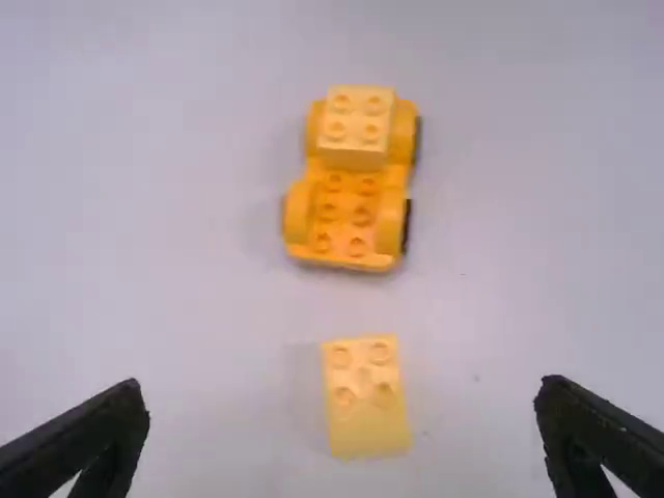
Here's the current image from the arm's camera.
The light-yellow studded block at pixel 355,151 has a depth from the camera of 18.4 cm.
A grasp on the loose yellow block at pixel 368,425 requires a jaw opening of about 3.2 cm.
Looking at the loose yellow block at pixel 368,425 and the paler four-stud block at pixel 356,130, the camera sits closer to the loose yellow block.
